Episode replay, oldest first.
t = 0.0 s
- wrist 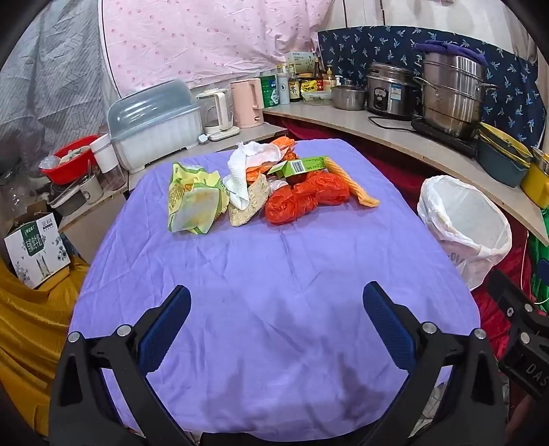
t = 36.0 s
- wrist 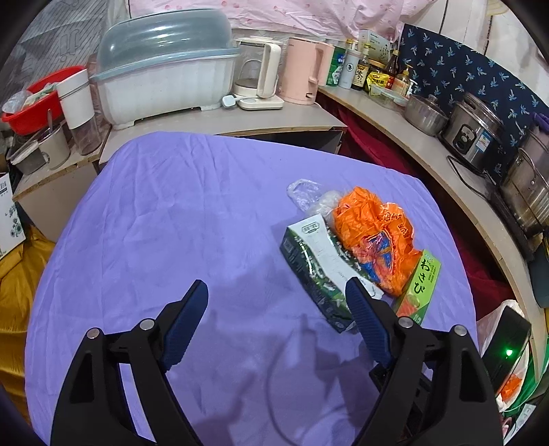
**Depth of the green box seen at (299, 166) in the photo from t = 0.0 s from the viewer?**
The camera depth at the green box seen at (299, 166) in the photo from t = 0.0 s is 37.4 centimeters.

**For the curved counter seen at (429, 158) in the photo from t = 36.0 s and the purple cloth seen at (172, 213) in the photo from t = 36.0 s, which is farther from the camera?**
Of the two, the curved counter seen at (429, 158) in the photo from t = 36.0 s and the purple cloth seen at (172, 213) in the photo from t = 36.0 s, the farther is the curved counter.

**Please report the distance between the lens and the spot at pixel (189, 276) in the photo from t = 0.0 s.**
The distance between the lens and the spot at pixel (189, 276) in the photo from t = 0.0 s is 29.0 centimeters.

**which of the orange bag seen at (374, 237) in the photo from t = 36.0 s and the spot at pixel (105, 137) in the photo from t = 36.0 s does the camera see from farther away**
Out of the orange bag seen at (374, 237) in the photo from t = 36.0 s and the spot at pixel (105, 137) in the photo from t = 36.0 s, the one further from the camera is the spot at pixel (105, 137) in the photo from t = 36.0 s.

